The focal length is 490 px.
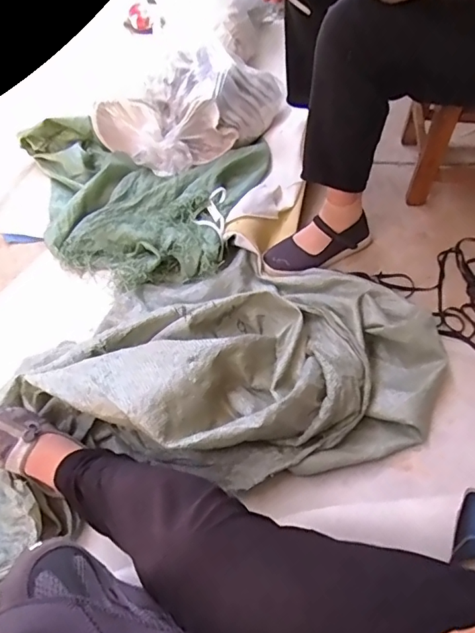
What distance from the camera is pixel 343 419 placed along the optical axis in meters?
0.730

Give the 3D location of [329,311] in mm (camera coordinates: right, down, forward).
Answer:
(155, -8, 831)

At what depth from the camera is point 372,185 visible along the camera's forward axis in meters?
1.219

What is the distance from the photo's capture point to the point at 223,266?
98.0 cm

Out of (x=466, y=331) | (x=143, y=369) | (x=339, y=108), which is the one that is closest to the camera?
(x=143, y=369)

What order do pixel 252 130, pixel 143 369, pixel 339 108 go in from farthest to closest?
pixel 252 130
pixel 339 108
pixel 143 369

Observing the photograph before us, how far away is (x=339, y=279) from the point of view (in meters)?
0.923

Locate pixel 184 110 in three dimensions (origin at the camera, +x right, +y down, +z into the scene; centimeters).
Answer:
(-12.4, -48.2, 114.6)

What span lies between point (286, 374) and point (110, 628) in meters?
0.457

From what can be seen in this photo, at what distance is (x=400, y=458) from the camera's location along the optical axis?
0.757m

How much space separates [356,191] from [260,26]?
1.116 m

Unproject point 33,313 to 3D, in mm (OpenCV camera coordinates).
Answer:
(-424, -6, 1022)

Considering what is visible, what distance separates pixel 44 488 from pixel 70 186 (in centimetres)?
79.6

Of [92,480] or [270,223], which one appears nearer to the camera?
[92,480]

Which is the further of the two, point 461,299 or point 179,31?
point 179,31

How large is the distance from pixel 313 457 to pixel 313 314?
9.28 inches

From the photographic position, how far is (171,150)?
3.888 ft

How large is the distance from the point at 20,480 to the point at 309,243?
26.34 inches

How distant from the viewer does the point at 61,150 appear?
1.315 m

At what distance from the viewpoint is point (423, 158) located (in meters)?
1.052

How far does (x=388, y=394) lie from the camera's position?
2.550 feet

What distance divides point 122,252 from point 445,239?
699 millimetres

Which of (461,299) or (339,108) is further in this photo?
(461,299)
